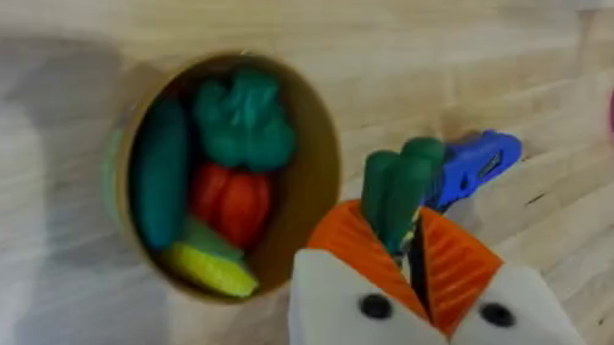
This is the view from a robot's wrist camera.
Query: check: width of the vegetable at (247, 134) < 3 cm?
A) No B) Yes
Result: A
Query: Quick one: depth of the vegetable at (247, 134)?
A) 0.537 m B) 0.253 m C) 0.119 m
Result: B
